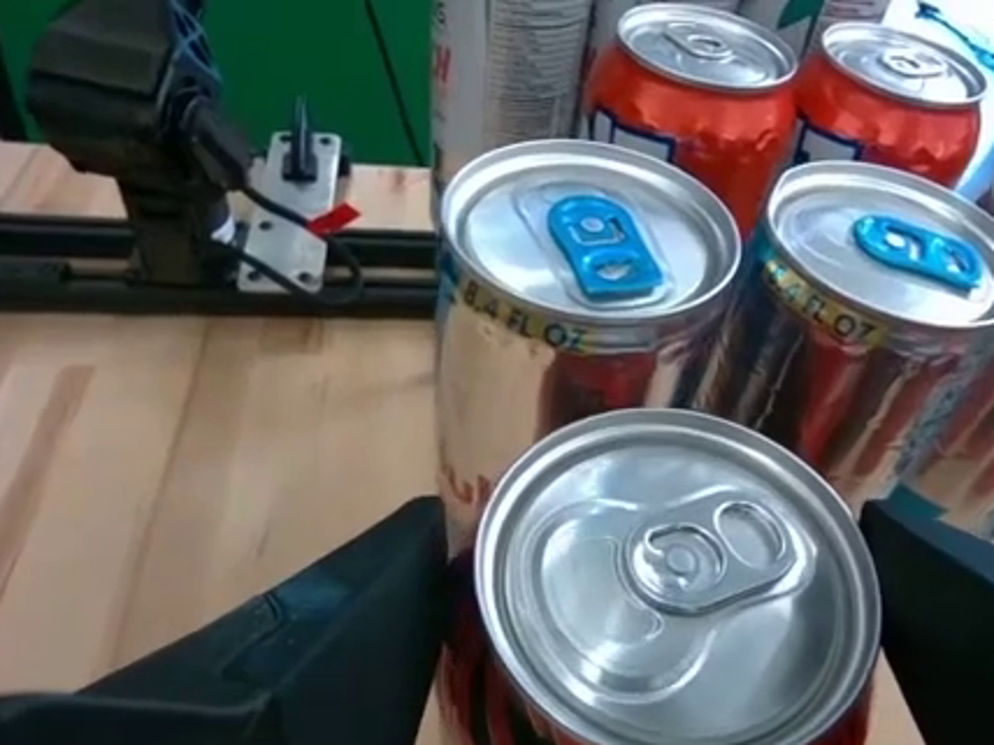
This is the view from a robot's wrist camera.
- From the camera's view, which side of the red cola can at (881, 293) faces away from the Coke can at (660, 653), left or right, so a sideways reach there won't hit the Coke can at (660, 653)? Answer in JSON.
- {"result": "right"}
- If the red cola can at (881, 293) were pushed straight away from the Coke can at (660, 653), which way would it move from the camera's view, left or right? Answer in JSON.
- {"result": "right"}
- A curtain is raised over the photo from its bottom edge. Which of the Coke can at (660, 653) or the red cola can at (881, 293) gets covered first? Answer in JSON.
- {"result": "the Coke can"}
